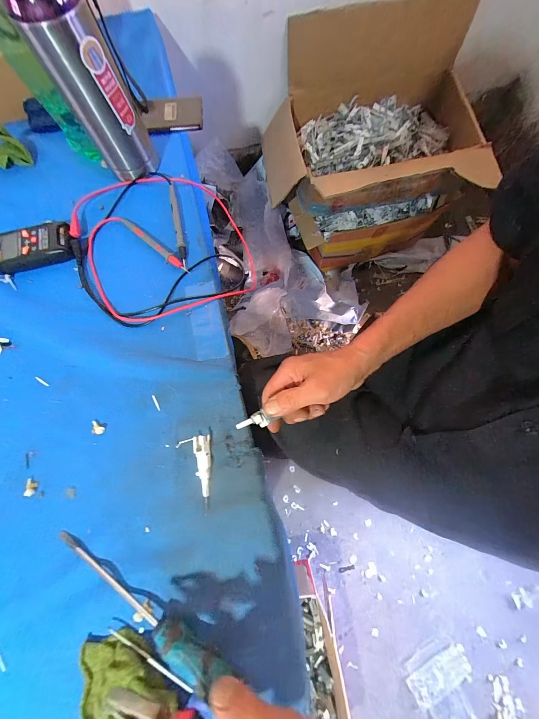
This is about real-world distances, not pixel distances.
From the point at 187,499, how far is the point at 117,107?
0.498 metres

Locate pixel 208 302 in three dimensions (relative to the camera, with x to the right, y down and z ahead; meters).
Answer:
(-0.084, -0.082, 0.385)

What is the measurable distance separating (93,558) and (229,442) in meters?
0.191

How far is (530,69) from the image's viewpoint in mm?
871

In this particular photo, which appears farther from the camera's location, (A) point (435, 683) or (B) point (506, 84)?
(B) point (506, 84)

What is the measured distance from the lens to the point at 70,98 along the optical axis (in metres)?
0.332

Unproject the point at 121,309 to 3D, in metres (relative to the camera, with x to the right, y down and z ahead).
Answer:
(-0.205, -0.071, 0.387)

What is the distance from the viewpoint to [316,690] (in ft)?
2.508

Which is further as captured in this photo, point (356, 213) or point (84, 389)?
point (356, 213)

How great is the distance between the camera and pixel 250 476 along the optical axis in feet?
1.093

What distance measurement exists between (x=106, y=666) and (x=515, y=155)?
1.561 metres

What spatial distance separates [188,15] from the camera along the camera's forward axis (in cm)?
59.8

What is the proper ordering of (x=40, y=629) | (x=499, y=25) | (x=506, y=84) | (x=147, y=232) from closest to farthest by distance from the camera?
(x=40, y=629), (x=147, y=232), (x=499, y=25), (x=506, y=84)

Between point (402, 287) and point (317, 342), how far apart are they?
1.284ft

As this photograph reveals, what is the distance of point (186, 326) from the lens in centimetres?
37.6

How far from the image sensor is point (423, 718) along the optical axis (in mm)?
787

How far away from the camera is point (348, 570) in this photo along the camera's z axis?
2.845 ft

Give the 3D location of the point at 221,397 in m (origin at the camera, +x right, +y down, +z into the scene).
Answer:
(-0.060, 0.047, 0.354)

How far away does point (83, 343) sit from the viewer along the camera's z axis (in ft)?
1.240

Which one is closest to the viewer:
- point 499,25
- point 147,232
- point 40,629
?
point 40,629

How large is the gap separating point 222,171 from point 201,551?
947mm

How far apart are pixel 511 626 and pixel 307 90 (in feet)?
5.302

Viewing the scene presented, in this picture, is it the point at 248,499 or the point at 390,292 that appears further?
the point at 390,292
